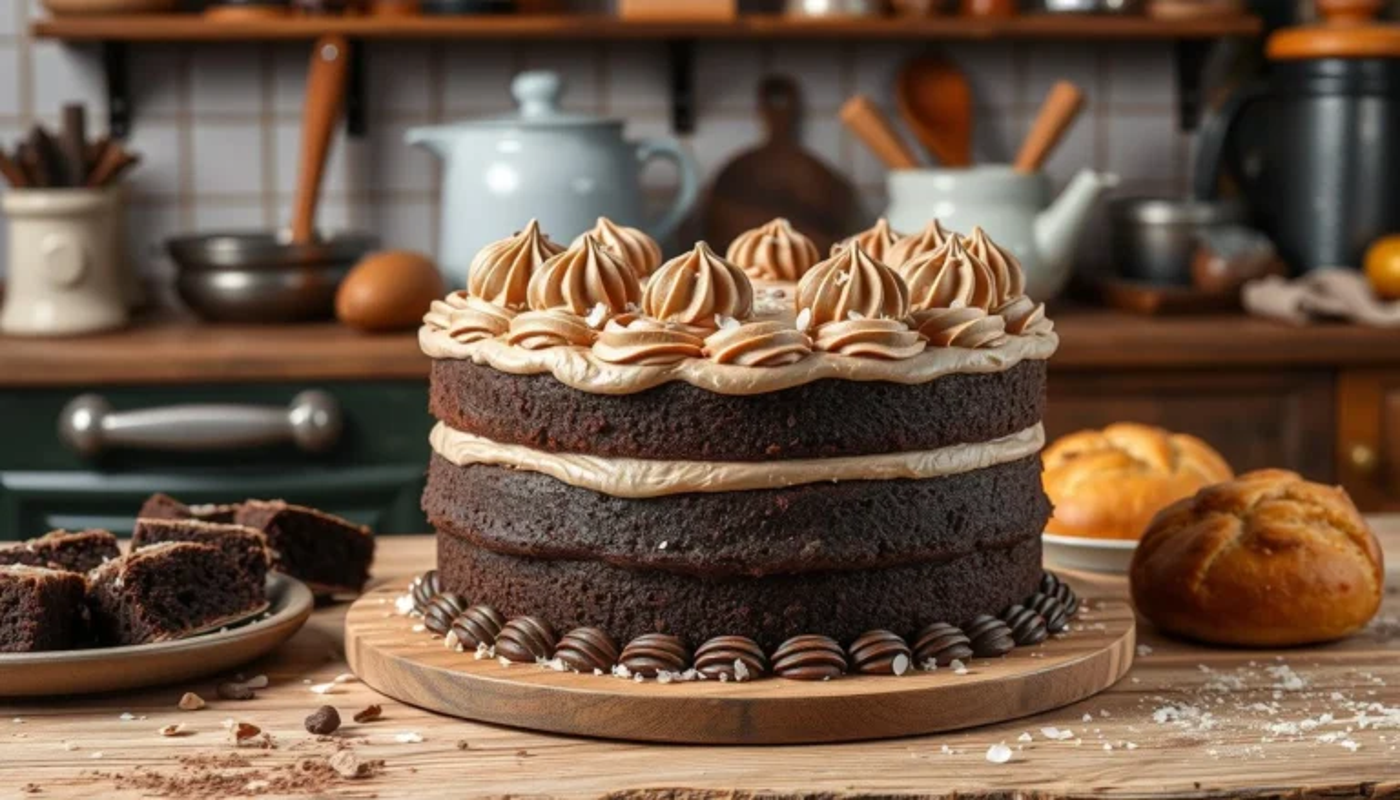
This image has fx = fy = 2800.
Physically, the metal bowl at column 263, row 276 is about 0.4 feet in length.
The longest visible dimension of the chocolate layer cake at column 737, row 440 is 0.7 feet.
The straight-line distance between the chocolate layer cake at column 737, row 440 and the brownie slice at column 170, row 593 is 0.7 feet.
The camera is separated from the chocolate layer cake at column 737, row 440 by 3.3 feet.
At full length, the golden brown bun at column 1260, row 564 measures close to 0.3 feet.
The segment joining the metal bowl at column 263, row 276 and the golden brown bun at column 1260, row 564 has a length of 2.7 feet.
